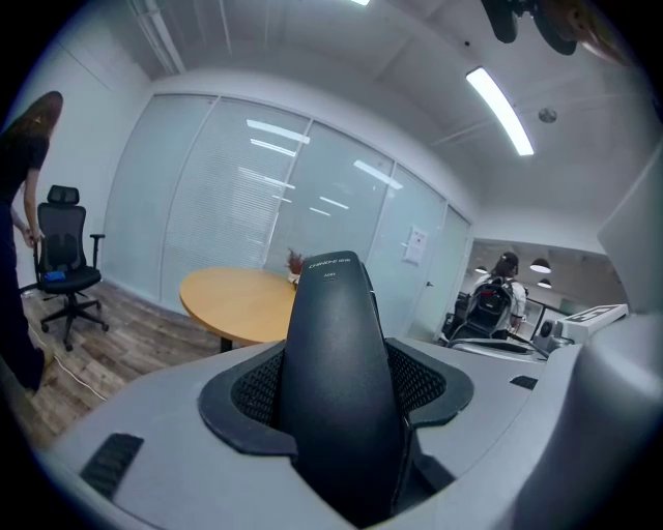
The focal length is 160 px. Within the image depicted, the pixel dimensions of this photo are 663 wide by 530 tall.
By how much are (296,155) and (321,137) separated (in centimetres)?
34.0

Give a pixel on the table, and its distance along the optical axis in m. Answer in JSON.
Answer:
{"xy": [233, 301], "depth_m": 0.617}

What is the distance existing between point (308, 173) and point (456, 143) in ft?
7.831

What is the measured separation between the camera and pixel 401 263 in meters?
1.916

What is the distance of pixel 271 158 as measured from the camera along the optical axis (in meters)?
1.230

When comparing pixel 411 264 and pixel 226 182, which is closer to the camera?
pixel 226 182

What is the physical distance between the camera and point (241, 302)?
63.6 centimetres

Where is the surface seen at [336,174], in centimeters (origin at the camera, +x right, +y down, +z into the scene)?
(2.5, -89.8, 144.3)

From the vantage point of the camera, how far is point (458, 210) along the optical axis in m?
2.097

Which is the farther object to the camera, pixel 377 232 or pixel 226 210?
pixel 377 232

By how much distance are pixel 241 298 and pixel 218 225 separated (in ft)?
3.123

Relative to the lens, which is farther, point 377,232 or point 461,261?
point 461,261

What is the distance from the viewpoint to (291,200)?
1.367 metres

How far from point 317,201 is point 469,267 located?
11.767 feet

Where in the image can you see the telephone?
(338, 382)

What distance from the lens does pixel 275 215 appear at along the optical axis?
4.426 feet

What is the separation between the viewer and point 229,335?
0.415 metres

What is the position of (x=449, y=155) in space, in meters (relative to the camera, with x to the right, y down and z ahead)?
(1.833, -1.719, 1.851)

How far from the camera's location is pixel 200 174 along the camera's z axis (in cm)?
104.7
